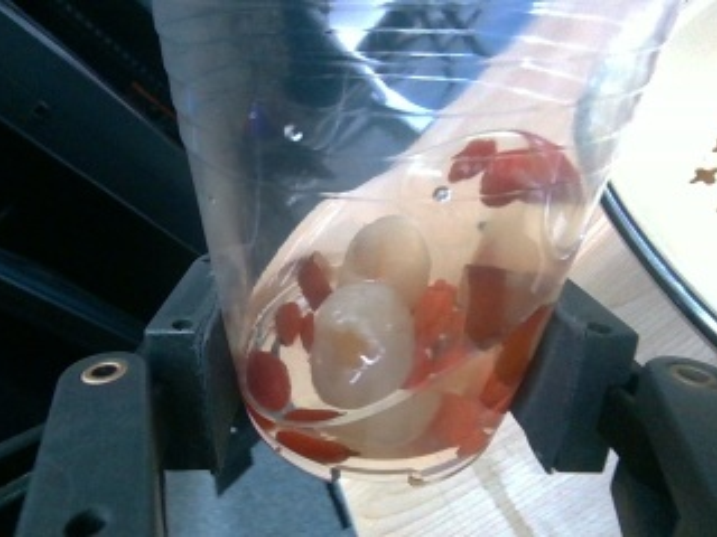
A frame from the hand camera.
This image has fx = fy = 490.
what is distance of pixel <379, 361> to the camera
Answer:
About 72 millimeters
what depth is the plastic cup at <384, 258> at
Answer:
About 65 millimeters
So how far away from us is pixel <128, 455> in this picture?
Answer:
About 54 millimeters
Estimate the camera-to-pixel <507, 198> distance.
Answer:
About 62 millimeters
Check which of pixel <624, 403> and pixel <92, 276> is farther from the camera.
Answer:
Pixel <92, 276>
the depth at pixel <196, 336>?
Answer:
About 73 millimeters
